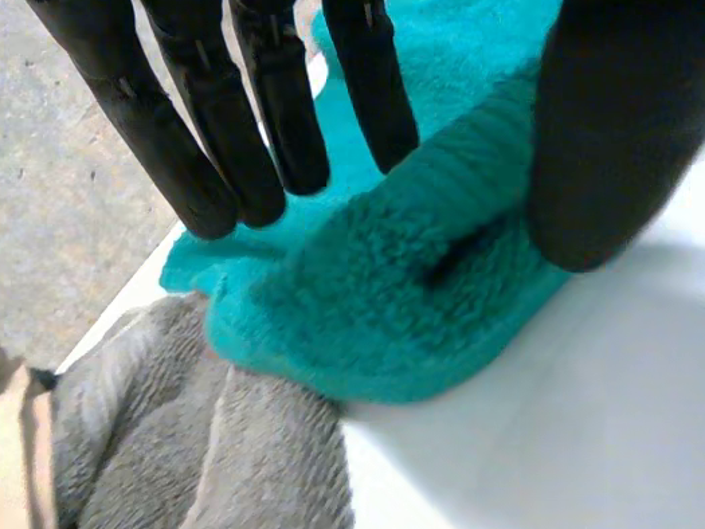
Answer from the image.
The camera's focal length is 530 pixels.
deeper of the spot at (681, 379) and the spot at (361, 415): The spot at (361, 415)
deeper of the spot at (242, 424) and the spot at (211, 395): The spot at (211, 395)
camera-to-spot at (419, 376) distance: 0.134 m
